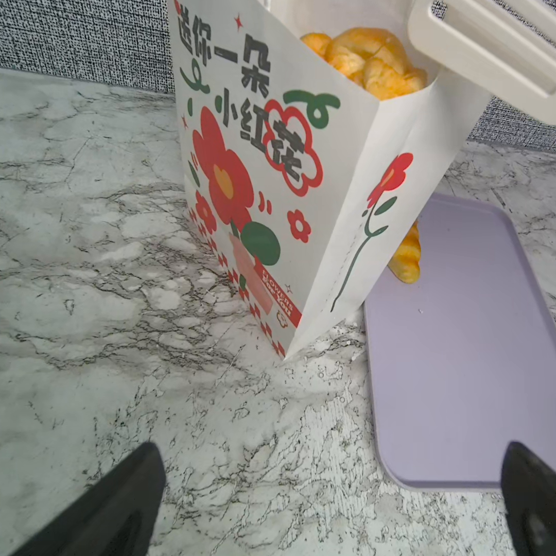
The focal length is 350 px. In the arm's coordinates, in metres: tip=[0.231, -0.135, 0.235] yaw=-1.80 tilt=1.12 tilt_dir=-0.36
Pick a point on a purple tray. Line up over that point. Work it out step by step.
Purple tray: at (473, 380)
Spot straight below the gripper: (247, 515)
Offset right in the image ≈ 0.237 m
Offset up in the image ≈ 0.120 m
Image right, in the arm's axes = (cos(yaw), sin(yaw)) = (cos(-1.80), sin(-1.80)) = (-0.227, -0.974)
Image up, in the arm's axes = (-sin(yaw), cos(yaw)) = (0.974, -0.227)
Move = offset right × image right + offset up × image up = 0.237 × (-0.227, -0.974) + 0.120 × (0.974, -0.227) = (0.063, -0.258) m
New position = tip + move = (0.231, -0.135) + (0.063, -0.258) = (0.294, -0.393) m
Distance to move = √(0.063² + (-0.258)²) = 0.266 m
Lined up to begin with (within 0.02 m)? 0.266 ≥ 0.02, so no
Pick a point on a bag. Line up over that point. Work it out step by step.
Bag: at (315, 168)
Spot straight below the gripper: (247, 515)
Offset right in the image ≈ 0.000 m
Offset up in the image ≈ 0.138 m
Image right, in the arm's axes = (cos(yaw), sin(yaw)) = (cos(-1.80), sin(-1.80)) = (-0.227, -0.974)
Image up, in the arm's axes = (-sin(yaw), cos(yaw)) = (0.974, -0.227)
Move = offset right × image right + offset up × image up = 0.000 × (-0.227, -0.974) + 0.138 × (0.974, -0.227) = (0.134, -0.031) m
New position = tip + move = (0.231, -0.135) + (0.134, -0.031) = (0.365, -0.166) m
Distance to move = √(0.134² + (-0.031)²) = 0.138 m
Lined up to begin with (within 0.02 m)? 0.138 ≥ 0.02, so no
